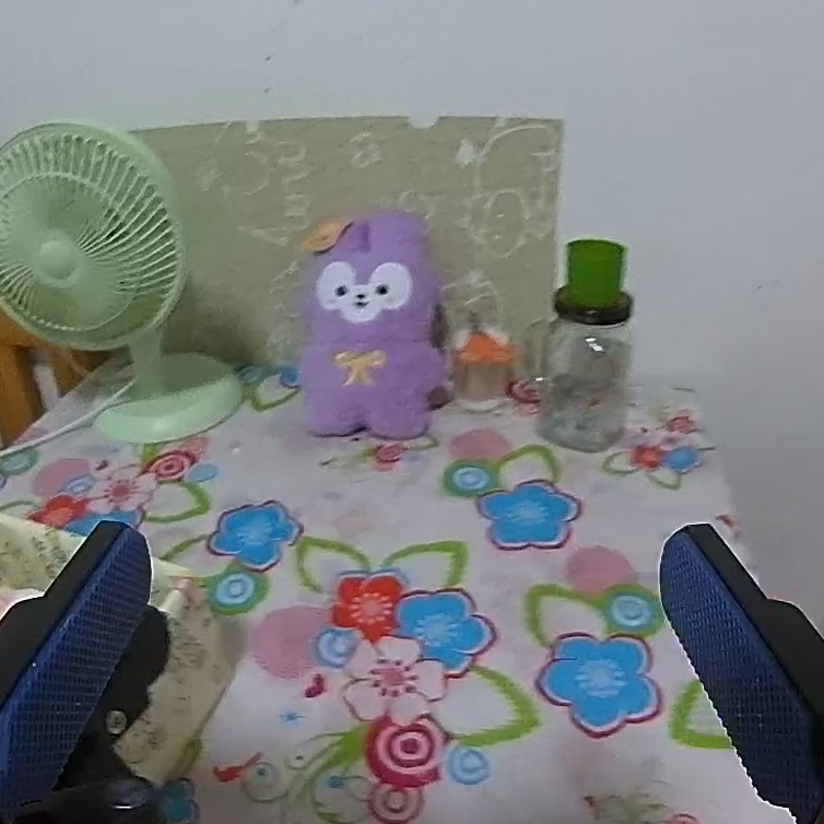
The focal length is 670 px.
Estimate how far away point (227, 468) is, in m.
0.601
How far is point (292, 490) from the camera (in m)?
0.567
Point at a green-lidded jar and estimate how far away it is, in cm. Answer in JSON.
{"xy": [581, 412], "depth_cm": 58.4}
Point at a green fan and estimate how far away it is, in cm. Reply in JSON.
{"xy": [78, 234], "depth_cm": 50.5}
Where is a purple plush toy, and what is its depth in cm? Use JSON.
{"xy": [368, 367], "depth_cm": 62.0}
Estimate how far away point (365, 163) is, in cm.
67.9
